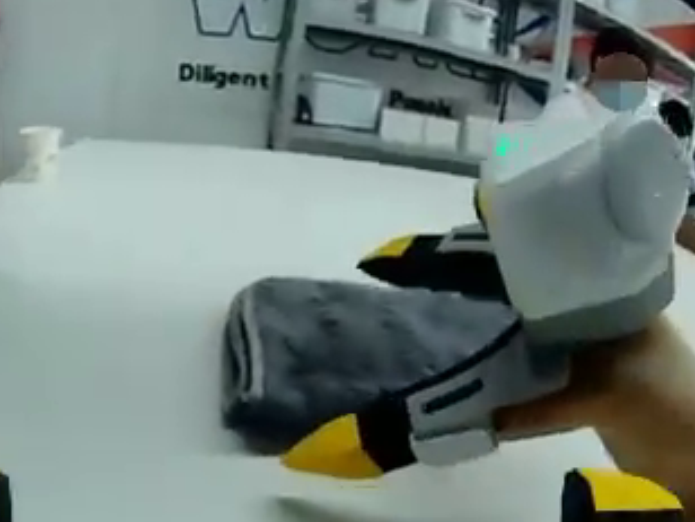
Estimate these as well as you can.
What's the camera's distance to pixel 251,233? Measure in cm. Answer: 57.5 cm
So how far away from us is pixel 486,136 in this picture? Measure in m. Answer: 2.789 m
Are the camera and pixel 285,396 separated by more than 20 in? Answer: No
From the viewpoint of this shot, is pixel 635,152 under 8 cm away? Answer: No
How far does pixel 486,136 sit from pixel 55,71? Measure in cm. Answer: 258.0 cm
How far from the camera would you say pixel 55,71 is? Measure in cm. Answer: 219.0 cm
